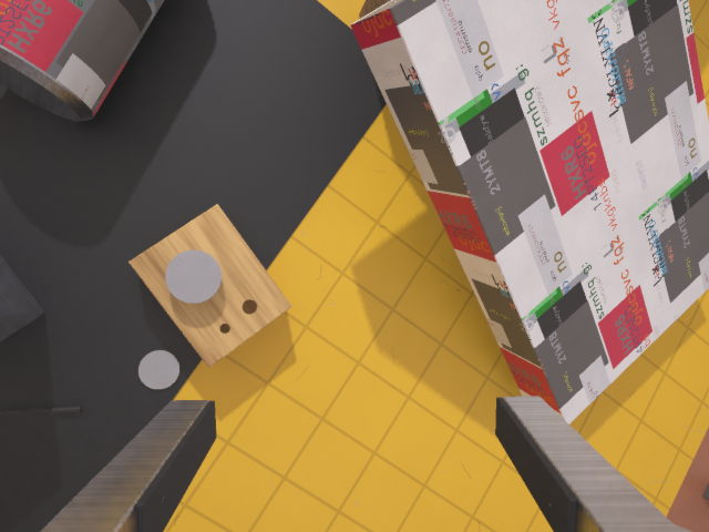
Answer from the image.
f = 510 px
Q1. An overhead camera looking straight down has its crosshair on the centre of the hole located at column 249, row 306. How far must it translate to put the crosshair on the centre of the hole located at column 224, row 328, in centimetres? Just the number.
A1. 1.6

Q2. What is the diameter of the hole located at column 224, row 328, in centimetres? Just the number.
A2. 0.5

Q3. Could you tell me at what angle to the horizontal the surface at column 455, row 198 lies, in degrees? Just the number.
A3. 90

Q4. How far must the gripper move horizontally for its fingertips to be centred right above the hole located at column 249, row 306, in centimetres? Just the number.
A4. 2.9

